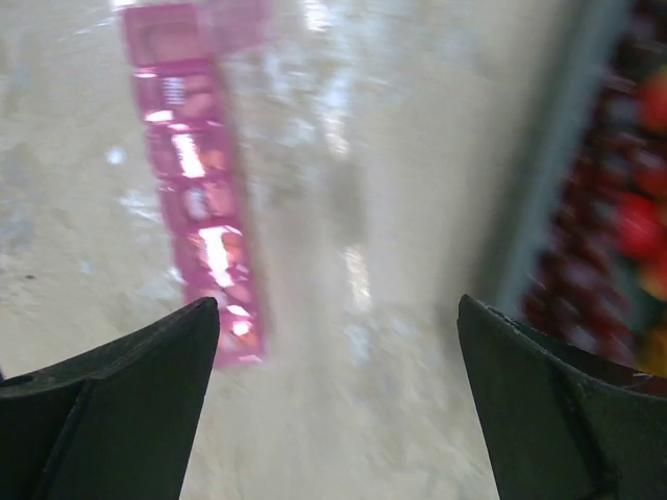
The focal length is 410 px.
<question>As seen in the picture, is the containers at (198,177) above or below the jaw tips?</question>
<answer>above</answer>
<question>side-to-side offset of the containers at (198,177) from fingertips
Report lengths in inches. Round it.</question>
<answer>3 in to the left</answer>
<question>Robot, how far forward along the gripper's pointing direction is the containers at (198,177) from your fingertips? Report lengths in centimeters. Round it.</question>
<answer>9 cm</answer>
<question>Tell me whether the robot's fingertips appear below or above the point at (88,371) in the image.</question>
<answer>above</answer>
